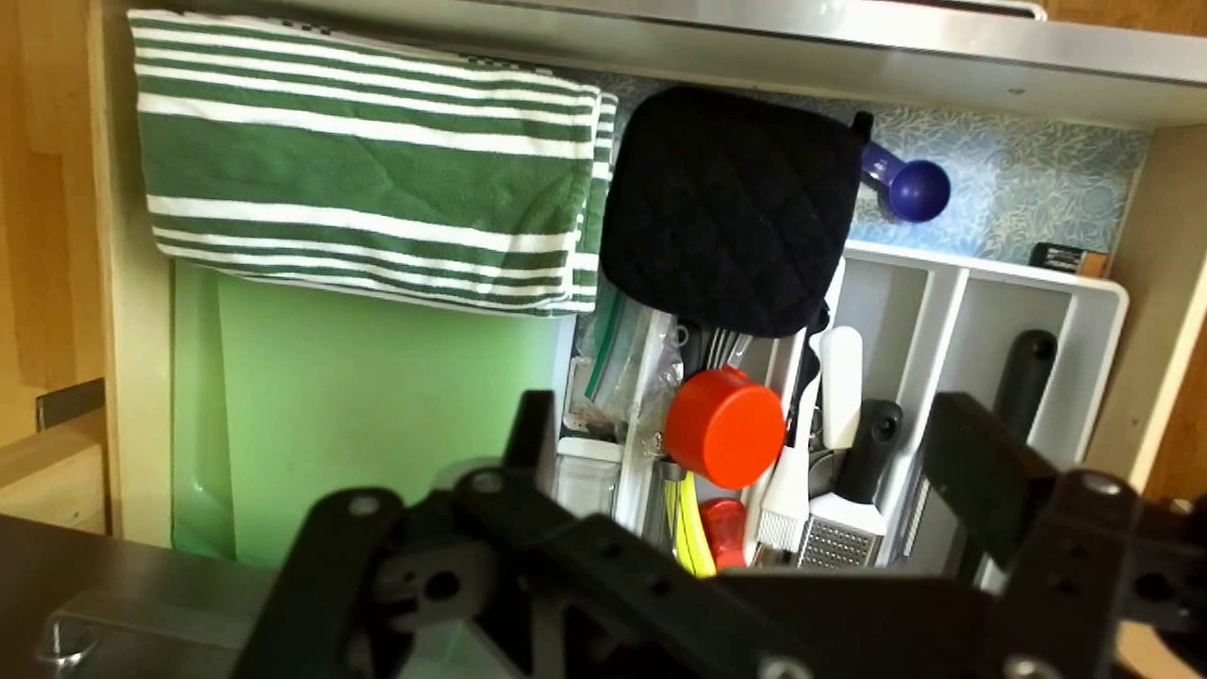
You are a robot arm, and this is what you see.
Prompt: How broad is the striped towel @ (367, 179)? Use centimeters. Digits only.
Response: 17.0

Prompt: How broad is the red cup @ (723, 429)? Use centimeters. Digits only.
Response: 9.1

Prompt: between the grater @ (841, 540) and the drawer @ (1164, 292) which is further from camera
Response: grater

